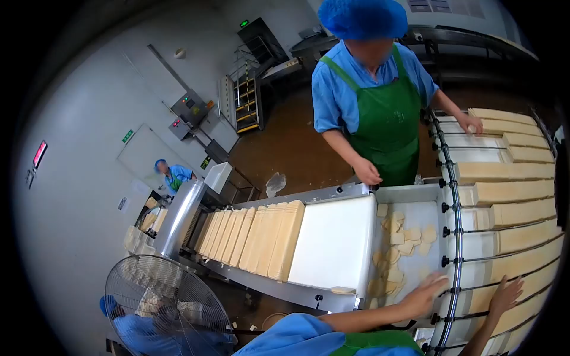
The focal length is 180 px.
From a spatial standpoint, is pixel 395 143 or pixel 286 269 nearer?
pixel 395 143

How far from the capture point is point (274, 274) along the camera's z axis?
72.8cm

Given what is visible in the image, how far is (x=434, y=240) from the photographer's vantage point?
2.197 ft

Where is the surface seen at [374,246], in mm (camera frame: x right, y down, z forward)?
(430, 312, 828)

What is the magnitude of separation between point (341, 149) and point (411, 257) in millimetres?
630

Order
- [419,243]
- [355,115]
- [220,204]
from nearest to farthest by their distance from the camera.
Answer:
[355,115]
[419,243]
[220,204]

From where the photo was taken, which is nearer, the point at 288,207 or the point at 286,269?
the point at 286,269

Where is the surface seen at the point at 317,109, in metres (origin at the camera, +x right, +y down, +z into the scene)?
(0.107, -0.303, 0.678)

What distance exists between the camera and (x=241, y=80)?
11.667 ft

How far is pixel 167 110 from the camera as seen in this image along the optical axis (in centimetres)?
295.6

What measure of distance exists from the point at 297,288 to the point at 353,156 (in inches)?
22.77

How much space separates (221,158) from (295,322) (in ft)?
13.497

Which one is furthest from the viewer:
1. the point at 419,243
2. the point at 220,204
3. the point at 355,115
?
the point at 220,204

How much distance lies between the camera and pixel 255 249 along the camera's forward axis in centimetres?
88.5

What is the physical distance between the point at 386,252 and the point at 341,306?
1.318ft

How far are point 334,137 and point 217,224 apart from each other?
3.493 ft

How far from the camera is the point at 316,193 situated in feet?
2.957

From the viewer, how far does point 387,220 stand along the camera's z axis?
0.848 meters

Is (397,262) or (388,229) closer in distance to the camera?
(397,262)

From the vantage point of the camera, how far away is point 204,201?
154.2 cm

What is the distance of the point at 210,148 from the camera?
12.482 feet

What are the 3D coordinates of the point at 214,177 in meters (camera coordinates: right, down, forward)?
(-0.993, -0.108, 2.221)

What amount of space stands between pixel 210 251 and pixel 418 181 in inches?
73.36
